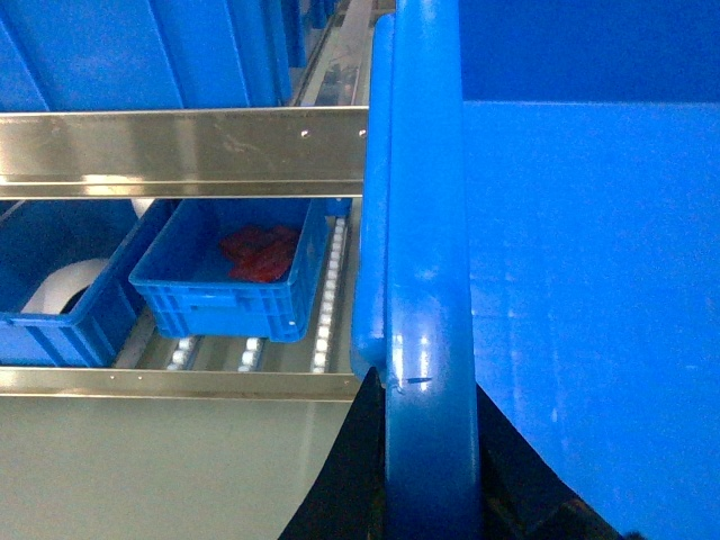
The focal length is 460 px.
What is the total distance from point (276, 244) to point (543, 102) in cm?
93.1

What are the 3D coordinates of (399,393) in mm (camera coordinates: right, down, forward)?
(5, 18, 74)

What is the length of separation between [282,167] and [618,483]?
0.388 metres

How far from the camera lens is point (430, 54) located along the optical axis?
4.15 inches

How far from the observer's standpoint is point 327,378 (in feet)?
2.853

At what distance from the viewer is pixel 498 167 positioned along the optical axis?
276mm

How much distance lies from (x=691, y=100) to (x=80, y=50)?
495 millimetres

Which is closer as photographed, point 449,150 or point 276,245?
point 449,150

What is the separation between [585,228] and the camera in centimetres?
26.0

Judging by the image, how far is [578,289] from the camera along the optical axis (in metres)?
0.247

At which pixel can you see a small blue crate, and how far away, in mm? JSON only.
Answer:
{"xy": [231, 271], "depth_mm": 1096}

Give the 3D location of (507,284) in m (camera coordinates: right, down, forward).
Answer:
(0.075, 0.002, 0.249)

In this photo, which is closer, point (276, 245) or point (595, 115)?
point (595, 115)

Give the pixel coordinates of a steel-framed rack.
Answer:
[181, 147]

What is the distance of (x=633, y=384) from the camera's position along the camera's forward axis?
229 millimetres

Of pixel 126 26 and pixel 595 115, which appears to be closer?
pixel 595 115

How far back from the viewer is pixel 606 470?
0.212 metres

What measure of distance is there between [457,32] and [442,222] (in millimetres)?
56

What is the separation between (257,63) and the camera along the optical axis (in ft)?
1.391
